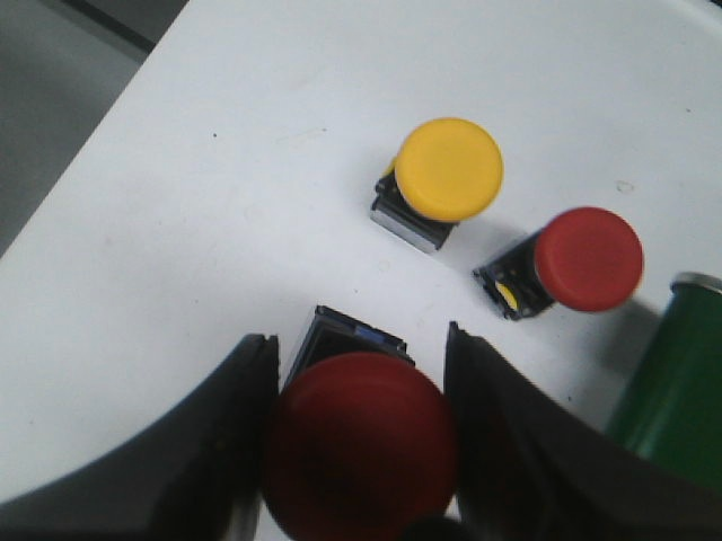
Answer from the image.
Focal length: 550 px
point (704,497) depth from viewpoint ... 2.5 inches
camera-to-point (50,366) distance ... 9.6 inches
camera depth of point (6,337) ... 9.6 inches
point (641,511) depth from viewpoint ... 2.4 inches
point (575,352) camera distance ... 10.4 inches
